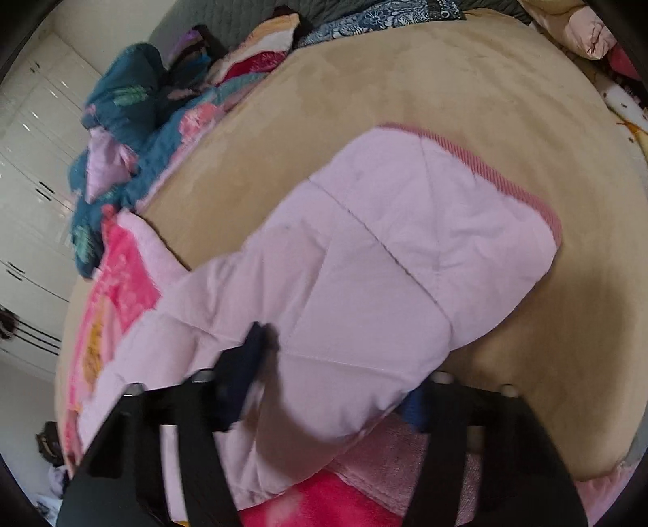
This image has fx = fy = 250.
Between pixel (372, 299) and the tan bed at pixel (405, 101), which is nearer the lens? Pixel (372, 299)
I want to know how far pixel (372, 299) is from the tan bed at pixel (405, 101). 0.167 metres
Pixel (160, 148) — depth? 0.431 metres
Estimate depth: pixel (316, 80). 0.272 metres
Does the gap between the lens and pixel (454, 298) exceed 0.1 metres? No
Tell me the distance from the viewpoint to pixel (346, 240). 0.116 metres
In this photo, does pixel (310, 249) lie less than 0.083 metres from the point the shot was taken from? No
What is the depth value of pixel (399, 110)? 0.159 metres
